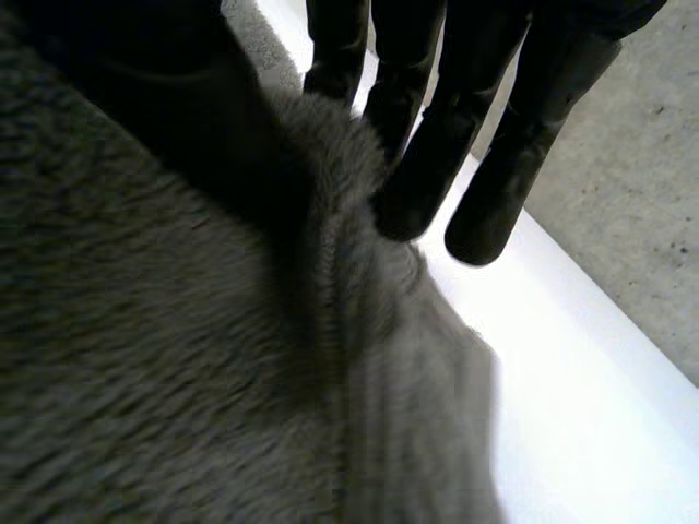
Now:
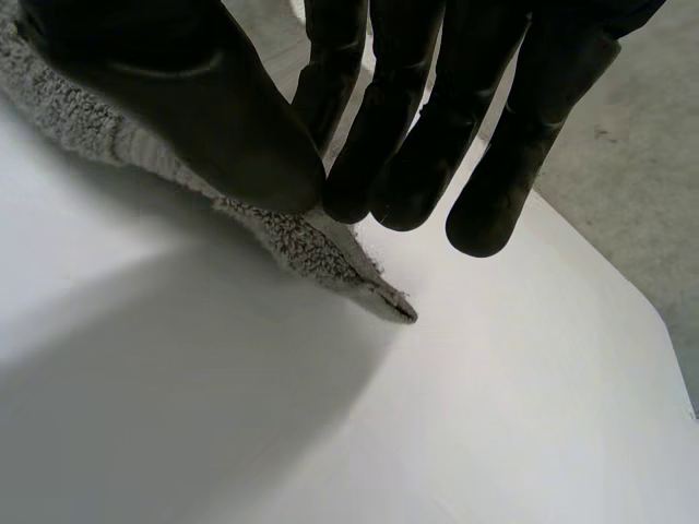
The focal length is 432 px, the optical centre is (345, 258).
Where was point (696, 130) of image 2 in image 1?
out of view
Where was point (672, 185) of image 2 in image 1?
out of view
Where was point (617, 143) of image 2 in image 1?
out of view
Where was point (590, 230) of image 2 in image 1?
out of view
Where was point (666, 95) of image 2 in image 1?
out of view
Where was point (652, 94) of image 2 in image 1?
out of view
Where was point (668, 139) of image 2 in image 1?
out of view
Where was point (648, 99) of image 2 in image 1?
out of view
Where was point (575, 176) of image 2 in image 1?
out of view
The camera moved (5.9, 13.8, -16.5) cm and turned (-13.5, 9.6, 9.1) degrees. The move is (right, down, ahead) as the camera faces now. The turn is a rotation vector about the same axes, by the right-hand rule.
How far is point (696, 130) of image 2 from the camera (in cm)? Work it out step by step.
Match in image 1: out of view, so can't triangulate
Depth ≈ 51.4 cm
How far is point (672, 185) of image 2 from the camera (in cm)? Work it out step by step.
Match in image 1: out of view, so can't triangulate
Depth ≈ 54.3 cm
